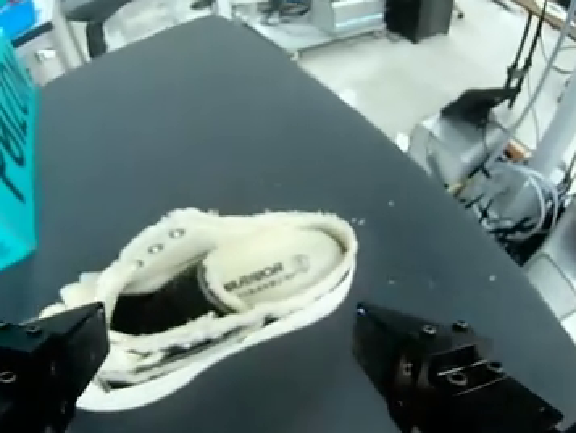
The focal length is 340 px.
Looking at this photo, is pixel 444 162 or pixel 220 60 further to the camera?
pixel 444 162

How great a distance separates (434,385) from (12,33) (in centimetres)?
148.8

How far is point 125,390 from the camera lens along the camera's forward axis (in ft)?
0.64

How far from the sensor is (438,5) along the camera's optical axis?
1.77m

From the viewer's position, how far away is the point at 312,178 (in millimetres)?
344

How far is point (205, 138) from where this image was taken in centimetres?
38.4

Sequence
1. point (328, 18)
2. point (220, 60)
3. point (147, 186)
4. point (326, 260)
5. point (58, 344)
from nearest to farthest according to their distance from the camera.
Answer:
point (58, 344) → point (326, 260) → point (147, 186) → point (220, 60) → point (328, 18)

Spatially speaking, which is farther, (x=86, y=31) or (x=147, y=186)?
(x=86, y=31)

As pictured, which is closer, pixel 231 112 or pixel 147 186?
pixel 147 186

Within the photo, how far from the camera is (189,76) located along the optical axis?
466 mm

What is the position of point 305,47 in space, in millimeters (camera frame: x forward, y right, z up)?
(1763, 128, 942)

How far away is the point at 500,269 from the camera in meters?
0.28

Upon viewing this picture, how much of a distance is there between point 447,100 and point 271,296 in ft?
5.67

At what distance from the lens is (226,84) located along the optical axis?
0.45 metres

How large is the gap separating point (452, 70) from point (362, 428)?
2085 mm

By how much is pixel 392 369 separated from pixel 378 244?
0.22m

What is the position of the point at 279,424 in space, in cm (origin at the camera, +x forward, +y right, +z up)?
(21.7, 0.0, -15.2)

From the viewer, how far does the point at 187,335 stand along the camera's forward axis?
17.6 cm

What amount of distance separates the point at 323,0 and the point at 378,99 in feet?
2.23

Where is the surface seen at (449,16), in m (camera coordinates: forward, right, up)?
(1.917, 1.208, 1.342)

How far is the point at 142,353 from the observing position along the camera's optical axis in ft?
0.57

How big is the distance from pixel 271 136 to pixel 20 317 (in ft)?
1.12

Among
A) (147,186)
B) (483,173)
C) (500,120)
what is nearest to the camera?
(147,186)
